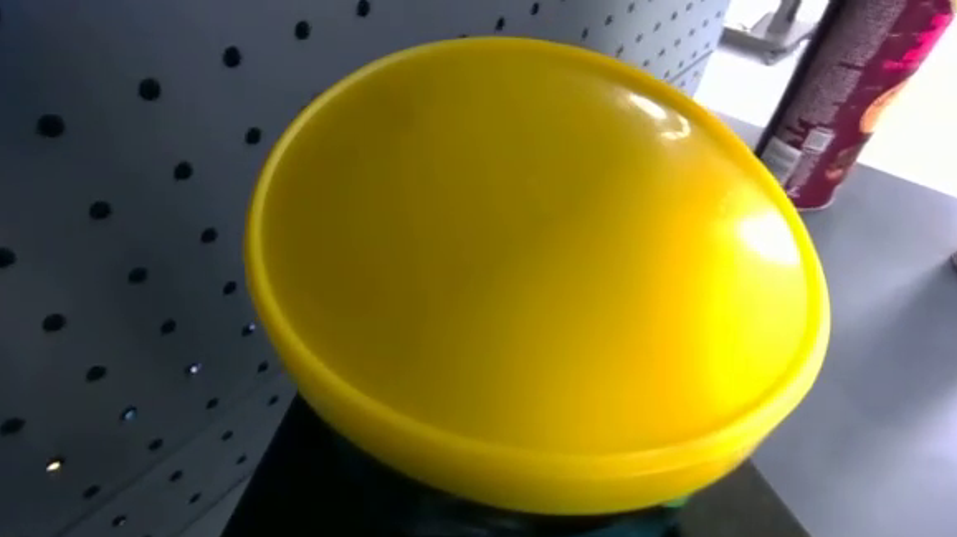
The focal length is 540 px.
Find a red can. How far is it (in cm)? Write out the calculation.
Location: (878, 35)
Edges: (804, 55), (884, 108)
Span in the image = √((884 - 804)² + (108 - 55)²) = 96 px
Actual span ≈ 5.7 cm
Distance from the camera = focal length · actual span / span in the image = 540 · 5.7 / 96 = 32.1 cm
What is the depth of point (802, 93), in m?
0.343
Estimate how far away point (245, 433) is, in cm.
25.5
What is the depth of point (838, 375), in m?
0.296
